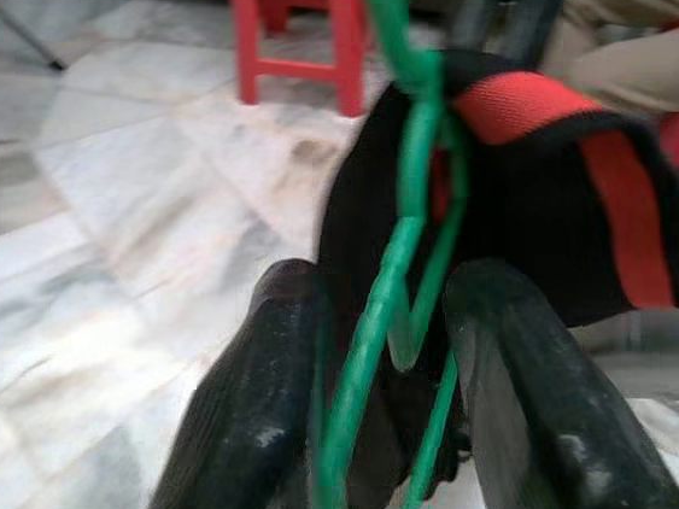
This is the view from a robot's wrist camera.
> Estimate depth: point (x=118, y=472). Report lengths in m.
0.807
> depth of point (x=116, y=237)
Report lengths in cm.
104.8
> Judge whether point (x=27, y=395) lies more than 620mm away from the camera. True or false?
true
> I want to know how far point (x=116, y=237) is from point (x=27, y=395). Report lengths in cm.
34.4
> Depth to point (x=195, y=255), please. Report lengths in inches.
40.4
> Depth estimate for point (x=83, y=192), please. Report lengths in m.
1.114
